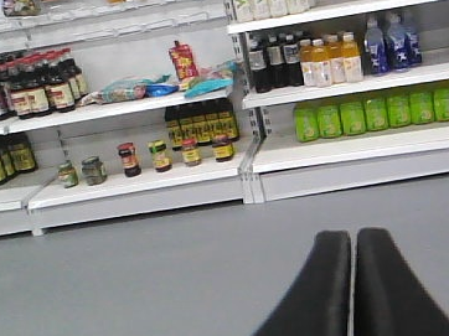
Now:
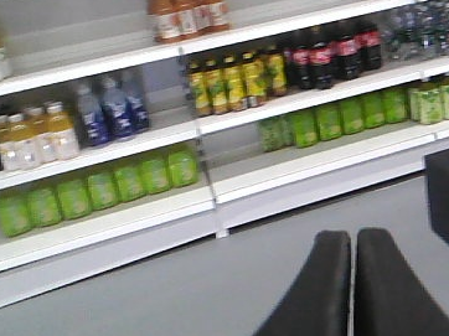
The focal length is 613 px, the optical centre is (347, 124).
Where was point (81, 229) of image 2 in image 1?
[356, 145]
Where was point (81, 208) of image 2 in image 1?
[357, 127]
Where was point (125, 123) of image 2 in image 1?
[403, 56]
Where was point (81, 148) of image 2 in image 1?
[364, 74]
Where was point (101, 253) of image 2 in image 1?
[369, 168]
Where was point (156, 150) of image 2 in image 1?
[425, 84]
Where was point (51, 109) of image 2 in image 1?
[345, 37]
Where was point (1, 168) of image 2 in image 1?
[302, 83]
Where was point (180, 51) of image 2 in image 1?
out of view
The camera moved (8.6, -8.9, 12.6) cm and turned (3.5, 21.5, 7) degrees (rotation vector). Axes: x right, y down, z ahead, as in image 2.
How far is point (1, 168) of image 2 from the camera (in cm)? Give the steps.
In image 1: (302, 83)
Lens distortion: too large to triangulate
Estimated depth ≈ 218.1 cm
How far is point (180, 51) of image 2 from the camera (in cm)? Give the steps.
In image 1: out of view, so can't triangulate
Estimated depth ≈ 223.8 cm
